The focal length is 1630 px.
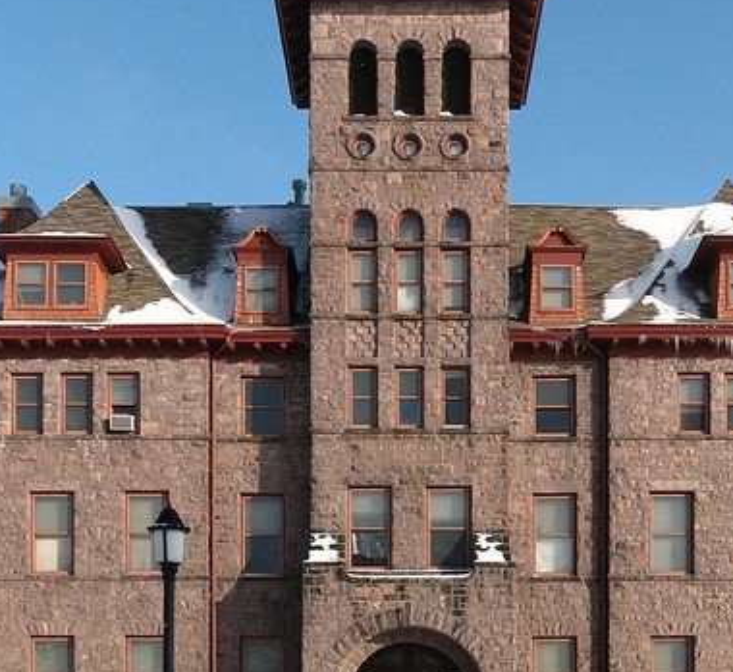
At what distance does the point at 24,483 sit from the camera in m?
38.6

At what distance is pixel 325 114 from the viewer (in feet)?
127

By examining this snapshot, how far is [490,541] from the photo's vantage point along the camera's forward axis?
122ft

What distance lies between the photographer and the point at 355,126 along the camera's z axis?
127 feet

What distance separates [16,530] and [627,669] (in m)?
14.6

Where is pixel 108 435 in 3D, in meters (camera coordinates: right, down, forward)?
(-6.08, 2.33, 38.75)

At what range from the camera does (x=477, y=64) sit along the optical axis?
38698mm

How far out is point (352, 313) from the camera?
38476 millimetres

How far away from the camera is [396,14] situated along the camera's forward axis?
3891 centimetres

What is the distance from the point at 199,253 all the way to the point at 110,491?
680cm

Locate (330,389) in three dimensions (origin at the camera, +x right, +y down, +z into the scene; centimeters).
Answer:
(-83, 123, 3820)

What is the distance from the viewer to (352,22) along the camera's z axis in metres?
39.0

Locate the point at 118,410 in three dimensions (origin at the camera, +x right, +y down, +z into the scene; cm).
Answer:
(-589, 175, 3900)

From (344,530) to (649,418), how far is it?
7.71 m

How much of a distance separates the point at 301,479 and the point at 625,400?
7917 mm

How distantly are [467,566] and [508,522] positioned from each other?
4.63ft

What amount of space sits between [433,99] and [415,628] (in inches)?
486

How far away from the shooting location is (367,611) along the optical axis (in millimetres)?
36799
